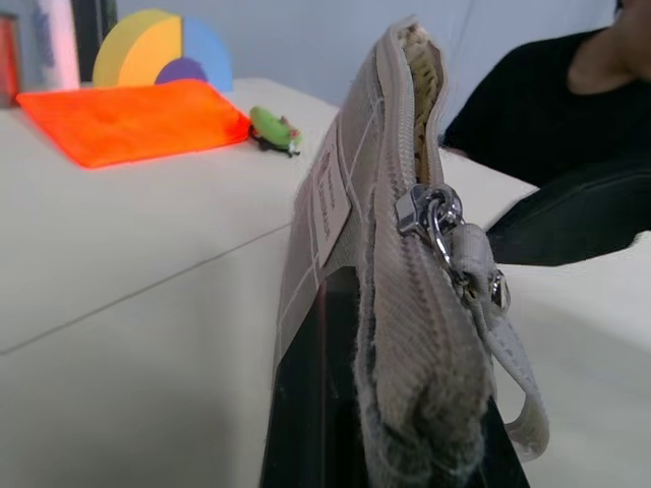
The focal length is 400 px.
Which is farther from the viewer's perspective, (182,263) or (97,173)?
(97,173)

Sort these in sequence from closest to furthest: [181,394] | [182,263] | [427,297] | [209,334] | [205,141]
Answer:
[427,297], [181,394], [209,334], [182,263], [205,141]

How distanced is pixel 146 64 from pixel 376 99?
47.2 cm

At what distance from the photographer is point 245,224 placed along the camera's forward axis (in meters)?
0.31

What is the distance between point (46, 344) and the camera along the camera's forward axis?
0.18m

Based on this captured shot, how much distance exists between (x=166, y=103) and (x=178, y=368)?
34.8 cm

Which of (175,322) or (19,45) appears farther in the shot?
(19,45)

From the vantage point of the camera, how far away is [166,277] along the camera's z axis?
0.24 m

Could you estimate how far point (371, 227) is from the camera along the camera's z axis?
7.6 cm

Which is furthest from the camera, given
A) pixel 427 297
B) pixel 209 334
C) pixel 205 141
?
pixel 205 141

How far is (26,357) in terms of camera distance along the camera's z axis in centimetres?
17.6

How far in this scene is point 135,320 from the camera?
20.7 centimetres

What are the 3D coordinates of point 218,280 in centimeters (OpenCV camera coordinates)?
(-6.7, 2.2, 24.8)

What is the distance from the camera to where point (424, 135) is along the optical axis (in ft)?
0.32

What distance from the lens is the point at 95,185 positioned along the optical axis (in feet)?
1.04

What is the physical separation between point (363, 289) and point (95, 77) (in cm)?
54.1

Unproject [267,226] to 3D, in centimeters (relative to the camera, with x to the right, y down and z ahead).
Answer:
(-4.7, -1.5, 31.6)

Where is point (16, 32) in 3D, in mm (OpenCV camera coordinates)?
(-299, -206, 383)

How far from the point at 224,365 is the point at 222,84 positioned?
0.51 m

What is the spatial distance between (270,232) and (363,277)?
24.2 centimetres

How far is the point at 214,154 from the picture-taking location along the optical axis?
42.0 centimetres

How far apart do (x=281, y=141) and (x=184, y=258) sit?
0.752 ft

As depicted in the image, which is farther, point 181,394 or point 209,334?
point 209,334
